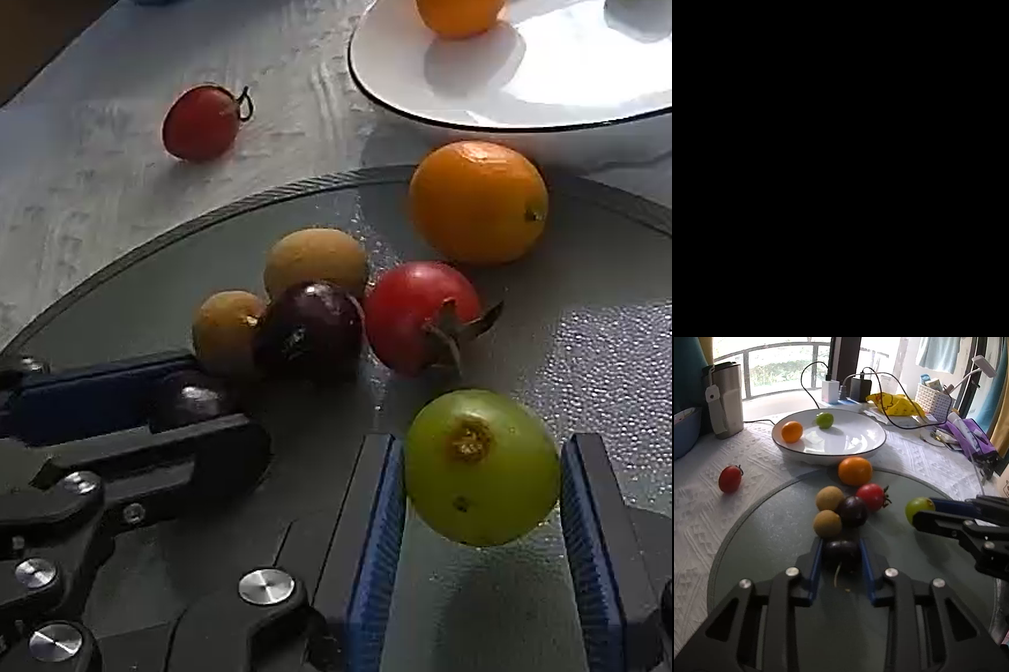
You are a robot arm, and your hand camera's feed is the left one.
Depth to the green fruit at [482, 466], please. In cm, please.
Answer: 11.3 cm
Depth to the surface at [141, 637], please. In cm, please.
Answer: 7.9 cm
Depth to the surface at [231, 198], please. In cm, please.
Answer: 26.9 cm
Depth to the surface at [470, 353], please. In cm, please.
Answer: 17.5 cm
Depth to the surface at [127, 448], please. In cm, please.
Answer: 15.2 cm
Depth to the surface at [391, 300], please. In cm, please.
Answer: 16.1 cm
